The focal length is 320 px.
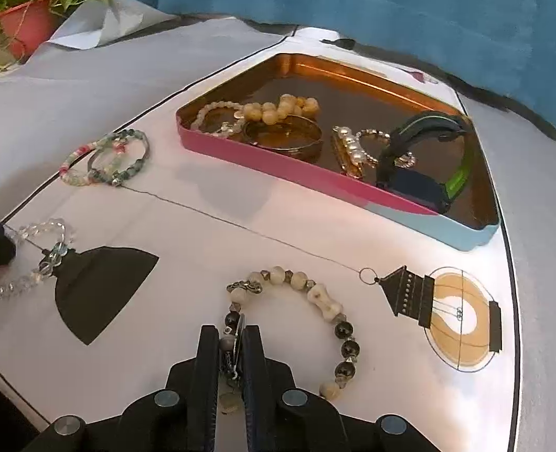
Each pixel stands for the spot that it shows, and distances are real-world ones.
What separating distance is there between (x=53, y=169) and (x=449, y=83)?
2.003ft

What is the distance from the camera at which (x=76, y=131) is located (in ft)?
0.801

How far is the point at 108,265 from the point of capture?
14.5cm

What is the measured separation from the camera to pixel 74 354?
10.9 cm

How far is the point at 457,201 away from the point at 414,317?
0.123 meters

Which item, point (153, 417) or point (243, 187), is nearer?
point (153, 417)

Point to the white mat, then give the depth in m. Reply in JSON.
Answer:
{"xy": [279, 231], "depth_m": 0.175}

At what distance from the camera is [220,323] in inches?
5.19

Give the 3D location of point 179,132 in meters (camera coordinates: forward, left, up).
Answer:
(0.223, 0.070, 0.070)

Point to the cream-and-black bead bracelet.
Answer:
(323, 302)

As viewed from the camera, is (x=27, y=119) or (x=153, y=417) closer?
(x=153, y=417)

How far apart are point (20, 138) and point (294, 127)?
266 millimetres

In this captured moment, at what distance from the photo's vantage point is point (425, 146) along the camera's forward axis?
281mm

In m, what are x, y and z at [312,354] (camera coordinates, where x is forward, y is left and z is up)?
(0.126, -0.016, -0.053)

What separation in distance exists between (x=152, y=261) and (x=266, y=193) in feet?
0.266

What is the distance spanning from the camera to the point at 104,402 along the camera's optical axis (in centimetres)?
9.8

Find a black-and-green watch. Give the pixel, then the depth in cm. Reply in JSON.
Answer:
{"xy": [420, 158], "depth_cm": 26.1}

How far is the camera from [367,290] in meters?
0.154

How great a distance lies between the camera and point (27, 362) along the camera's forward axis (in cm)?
10.0

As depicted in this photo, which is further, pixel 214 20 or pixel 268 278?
pixel 214 20
